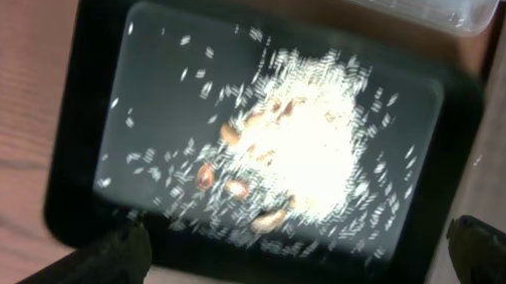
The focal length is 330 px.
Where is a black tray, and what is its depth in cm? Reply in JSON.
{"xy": [137, 15], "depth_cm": 23.8}
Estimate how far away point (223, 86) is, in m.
0.247
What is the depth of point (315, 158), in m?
0.256
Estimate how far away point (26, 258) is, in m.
0.263
